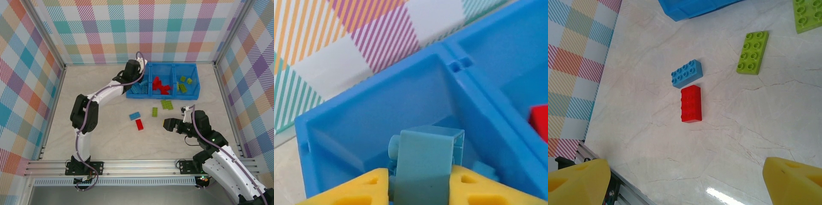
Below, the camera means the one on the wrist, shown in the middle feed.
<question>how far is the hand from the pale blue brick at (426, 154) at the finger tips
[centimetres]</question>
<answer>1.6 cm.</answer>
